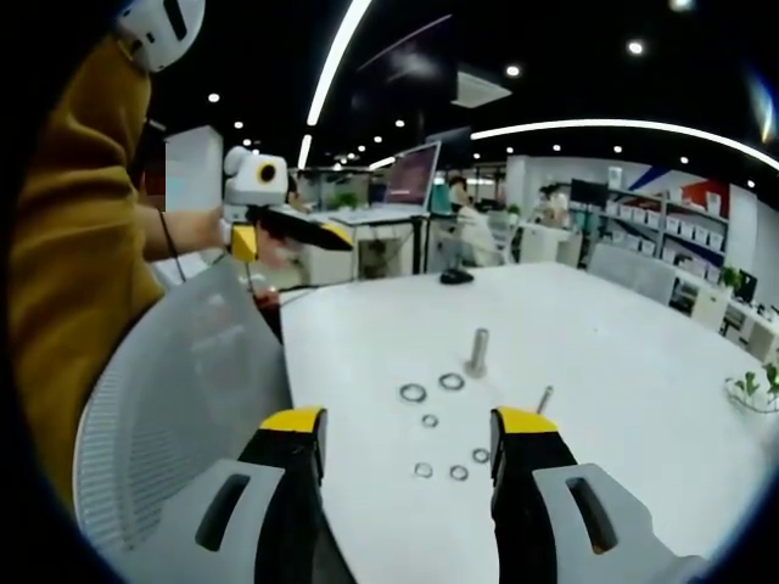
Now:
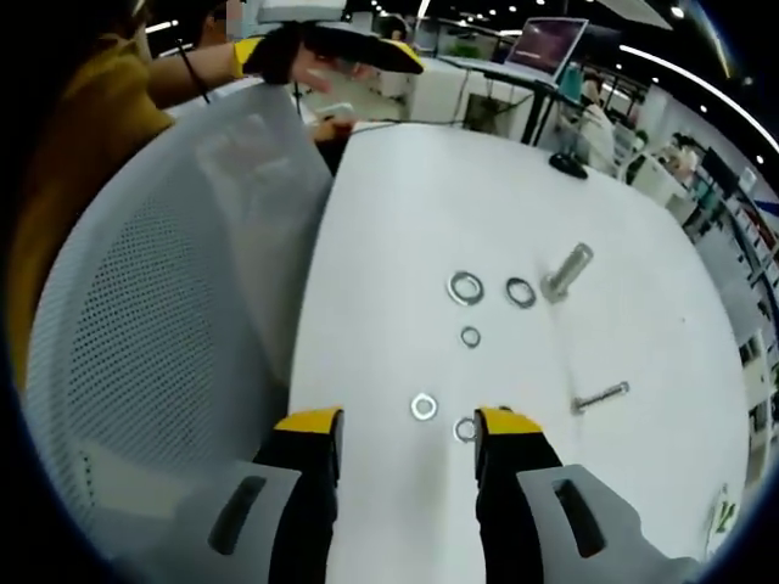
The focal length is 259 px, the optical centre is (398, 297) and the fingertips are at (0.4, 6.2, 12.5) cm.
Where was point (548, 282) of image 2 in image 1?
[468, 365]
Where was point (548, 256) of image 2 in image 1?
[461, 348]
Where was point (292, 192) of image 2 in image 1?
[257, 357]
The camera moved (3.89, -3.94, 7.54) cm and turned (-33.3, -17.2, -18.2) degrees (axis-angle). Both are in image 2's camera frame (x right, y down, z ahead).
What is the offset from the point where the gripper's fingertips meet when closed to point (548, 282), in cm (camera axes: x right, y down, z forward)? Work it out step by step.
In image 1: (468, 365)
Lens distortion: too large to triangulate
Depth by eye ≈ 23.6 cm
Right of the camera ≈ 15.5 cm
Down from the camera ≈ -1.5 cm
From the fingertips = (right, down, depth) - fingertips = (15.5, -1.5, 23.6) - (0.4, 6.2, 12.5) = (15.1, -7.7, 11.1) cm
Would the fingertips close on that exact spot? no
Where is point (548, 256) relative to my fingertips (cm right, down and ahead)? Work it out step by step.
In image 1: (461, 348)
Lens distortion: too large to triangulate
Depth by eye ≈ 26.8 cm
Right of the camera ≈ 17.7 cm
Down from the camera ≈ -4.9 cm
From the fingertips = (right, down, depth) - fingertips = (17.7, -4.9, 26.8) - (0.4, 6.2, 12.5) = (17.3, -11.1, 14.3) cm
Would the fingertips close on that exact spot? no
